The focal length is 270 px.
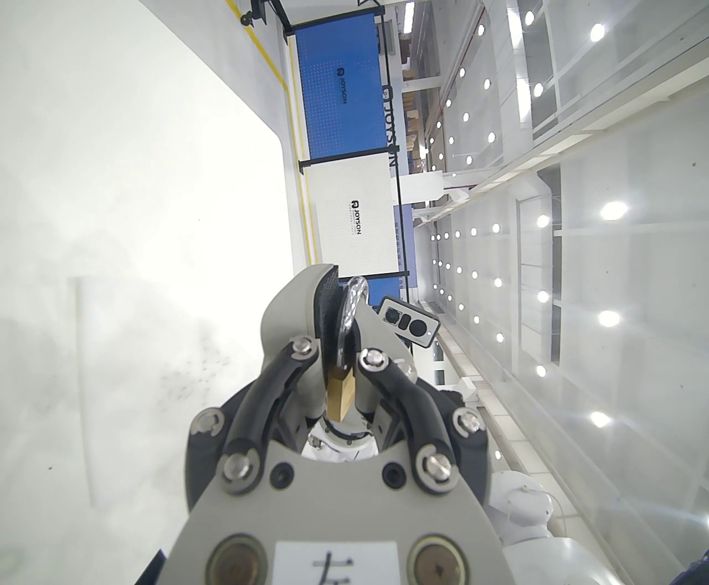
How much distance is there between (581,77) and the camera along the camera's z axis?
344.1 cm

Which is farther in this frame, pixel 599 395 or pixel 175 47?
pixel 599 395

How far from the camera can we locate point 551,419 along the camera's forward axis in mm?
4851

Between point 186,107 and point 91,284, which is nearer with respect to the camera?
point 91,284

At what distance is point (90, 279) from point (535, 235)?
629.6 centimetres

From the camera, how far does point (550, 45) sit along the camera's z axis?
150.63 inches

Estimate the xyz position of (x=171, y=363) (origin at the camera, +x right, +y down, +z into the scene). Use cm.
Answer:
(-20.1, 8.3, 30.2)

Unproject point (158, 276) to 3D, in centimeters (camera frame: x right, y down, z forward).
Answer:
(-20.8, -1.8, 29.0)

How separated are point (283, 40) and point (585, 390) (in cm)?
653.1

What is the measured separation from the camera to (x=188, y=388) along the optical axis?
1.064ft

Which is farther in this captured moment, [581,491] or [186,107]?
[581,491]

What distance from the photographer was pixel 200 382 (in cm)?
34.8

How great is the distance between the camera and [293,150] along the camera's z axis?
9.740ft

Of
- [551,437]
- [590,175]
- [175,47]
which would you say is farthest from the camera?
[551,437]

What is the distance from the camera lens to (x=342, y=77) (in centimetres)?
283.2

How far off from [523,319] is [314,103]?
558.9 cm

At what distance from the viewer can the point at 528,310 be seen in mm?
5346

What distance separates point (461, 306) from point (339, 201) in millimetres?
5944

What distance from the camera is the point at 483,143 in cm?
574.9

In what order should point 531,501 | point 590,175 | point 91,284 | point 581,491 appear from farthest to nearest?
point 581,491
point 590,175
point 531,501
point 91,284

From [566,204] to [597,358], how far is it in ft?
8.283

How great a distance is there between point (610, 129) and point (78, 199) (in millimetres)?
5464

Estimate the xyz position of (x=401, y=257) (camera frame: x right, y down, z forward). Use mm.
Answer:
(688, -413, 3197)
